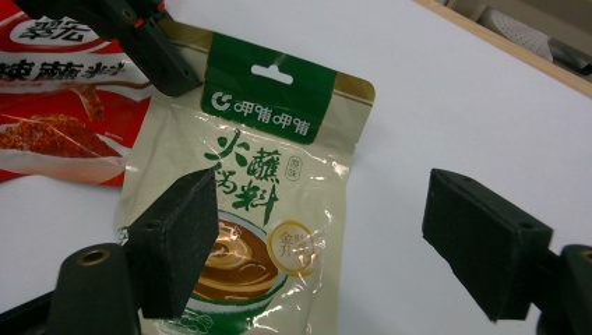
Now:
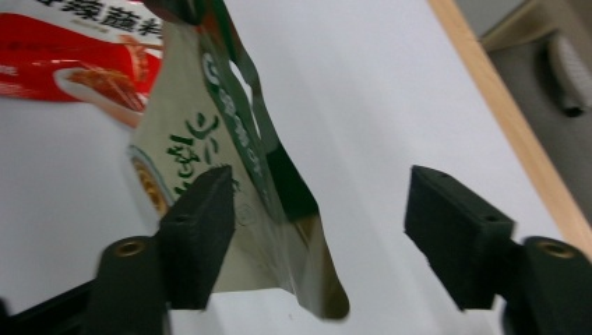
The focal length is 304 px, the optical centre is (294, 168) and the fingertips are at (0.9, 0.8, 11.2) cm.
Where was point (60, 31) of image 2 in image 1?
out of view
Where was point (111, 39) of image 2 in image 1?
[47, 89]
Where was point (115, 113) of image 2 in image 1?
[72, 174]
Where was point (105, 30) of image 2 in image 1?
[39, 83]
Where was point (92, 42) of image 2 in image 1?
[23, 96]
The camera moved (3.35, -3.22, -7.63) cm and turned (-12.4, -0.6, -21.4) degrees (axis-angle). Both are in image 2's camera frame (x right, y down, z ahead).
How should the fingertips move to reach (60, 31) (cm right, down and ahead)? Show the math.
In image 1: out of view, so can't triangulate
Estimated depth: about 22.6 cm
Right of the camera: about -17.6 cm
Down from the camera: about -10.3 cm
Offset = (right, down, depth) - fingertips = (-17.6, -10.3, 22.6) - (0.9, 0.8, 11.2) = (-18.5, -11.1, 11.4) cm
Between the fingers? no
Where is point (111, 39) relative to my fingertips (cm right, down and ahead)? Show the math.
In image 1: (47, 89)
Lens distortion: small
Corrected for the turn = (47, 89) rotated by (12.4, 0.6, 21.4) degrees = (86, -82)
Disparity in y = -82 - 39 = -121 px
Pixels from centre = -82 - 168 = -250 px
Depth = (focal length * move down - pixels from centre * move ahead) / disparity = (304 * (-3.22) - (-250) * (-7.63)) / (-121) = (-978.88 - 1907.5) / (-121) = -2886.38 / (-121) = 23.9 cm
Right of the camera: about -14.6 cm
Down from the camera: about -10.2 cm
Offset = (right, down, depth) - fingertips = (-14.6, -10.2, 23.9) - (0.9, 0.8, 11.2) = (-15.5, -11.0, 12.7) cm
Between the fingers? no
